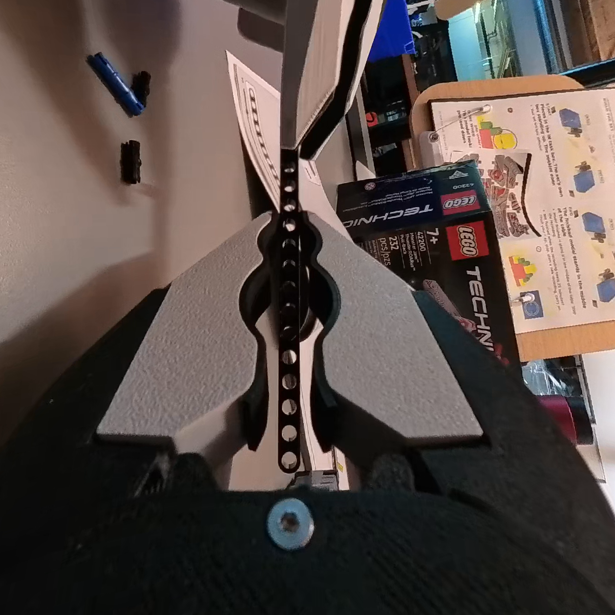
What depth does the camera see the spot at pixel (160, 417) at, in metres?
About 0.069 metres.
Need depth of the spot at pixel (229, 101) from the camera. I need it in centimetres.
About 21.5 centimetres.
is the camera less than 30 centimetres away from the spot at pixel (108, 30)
Yes.
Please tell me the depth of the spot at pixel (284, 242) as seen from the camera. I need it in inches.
About 5.4 inches.
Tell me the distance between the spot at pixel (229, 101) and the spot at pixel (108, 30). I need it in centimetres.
About 8.9 centimetres.
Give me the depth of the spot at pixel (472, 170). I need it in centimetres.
About 36.6 centimetres.
